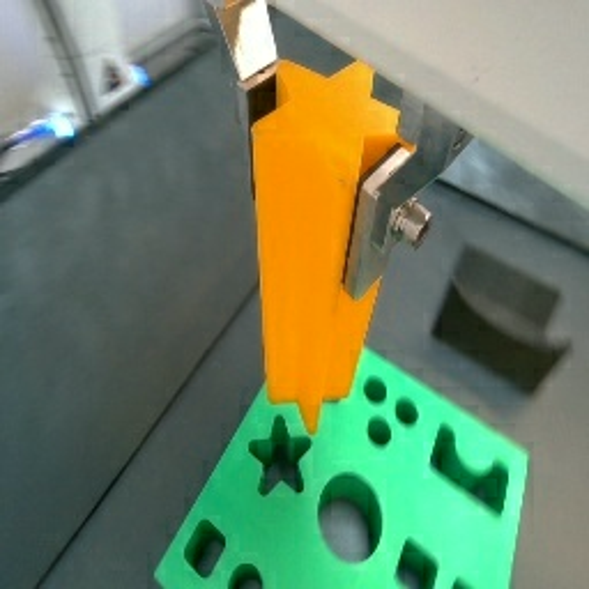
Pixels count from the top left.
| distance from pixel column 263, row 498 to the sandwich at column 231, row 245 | no sandwich visible |
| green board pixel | column 231, row 495 |
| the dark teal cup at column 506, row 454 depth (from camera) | not visible |
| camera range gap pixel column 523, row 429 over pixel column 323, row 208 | 246 millimetres |
